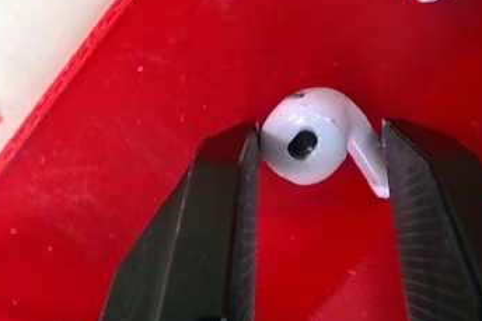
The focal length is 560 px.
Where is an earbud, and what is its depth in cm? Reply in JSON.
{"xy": [310, 132], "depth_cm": 10.3}
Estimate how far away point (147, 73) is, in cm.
10.0
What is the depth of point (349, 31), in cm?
10.6
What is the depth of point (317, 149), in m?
0.103
